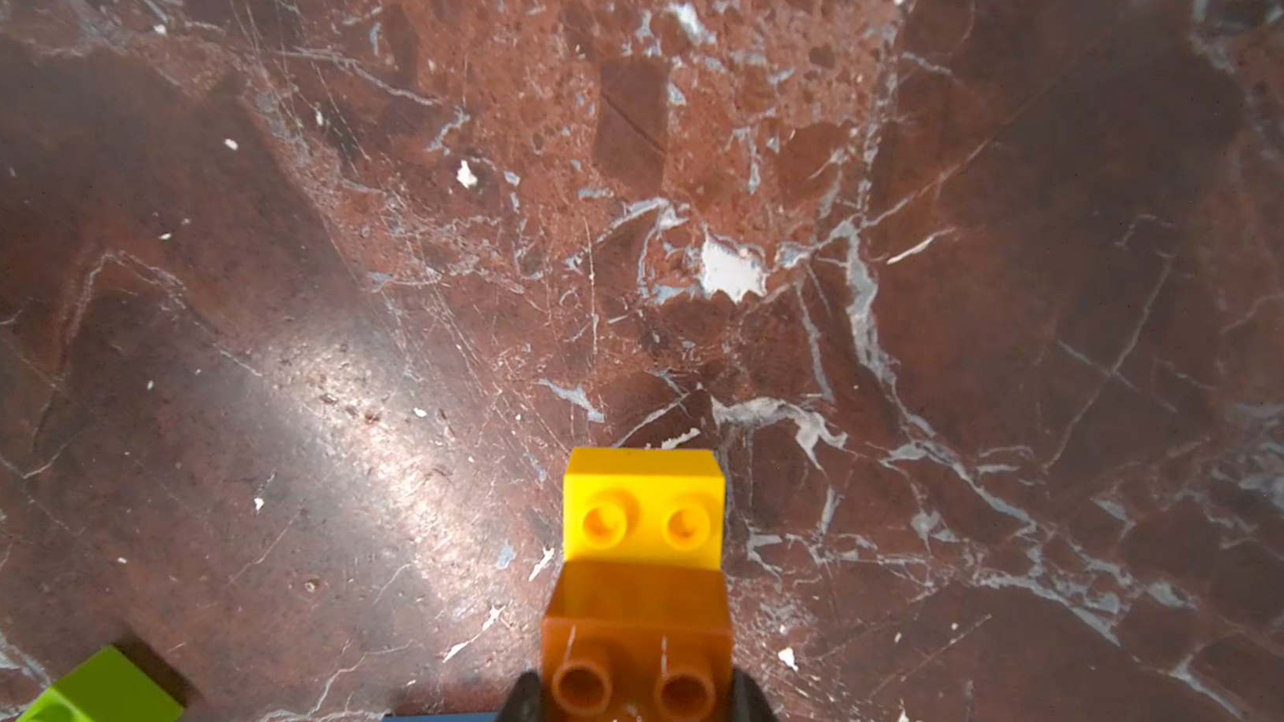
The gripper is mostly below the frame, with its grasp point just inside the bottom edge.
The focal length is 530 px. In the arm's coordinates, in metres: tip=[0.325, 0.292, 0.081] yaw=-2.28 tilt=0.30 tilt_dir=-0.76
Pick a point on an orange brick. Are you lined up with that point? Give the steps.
Orange brick: pixel (637, 620)
Spot straight below the gripper: (634, 694)
Offset right in the image ~ 0.001 m
Offset up in the image ~ 0.016 m
Image right, in the arm's axes = (cos(yaw), sin(yaw)) = (cos(-2.28), sin(-2.28)) = (-0.651, -0.759)
Image up, in the arm's axes = (-sin(yaw), cos(yaw)) = (0.759, -0.651)
Move = offset right * image right + offset up * image up = 0.001 * (-0.651, -0.759) + 0.016 * (0.759, -0.651) = (0.011, -0.011) m
Target = tip + move = (0.325, 0.292) + (0.011, -0.011) = (0.336, 0.281) m
Distance to move = sqrt(0.011**2 + (-0.011)**2) = 0.016 m
Lined up (within 0.02 m)? 0.016 < 0.02, so yes
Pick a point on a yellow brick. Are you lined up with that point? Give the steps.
Yellow brick: pixel (642, 507)
Spot straight below the gripper: (634, 694)
Offset right in the image ~ 0.002 m
Offset up in the image ~ 0.027 m
Image right, in the arm's axes = (cos(yaw), sin(yaw)) = (cos(-2.28), sin(-2.28)) = (-0.651, -0.759)
Image up, in the arm's axes = (-sin(yaw), cos(yaw)) = (0.759, -0.651)
Move = offset right * image right + offset up * image up = 0.002 * (-0.651, -0.759) + 0.027 * (0.759, -0.651) = (0.019, -0.019) m
Target = tip + move = (0.325, 0.292) + (0.019, -0.019) = (0.344, 0.273) m
Distance to move = sqrt(0.019**2 + (-0.019)**2) = 0.027 m
Lined up (within 0.02 m)? 0.027 >= 0.02, so no
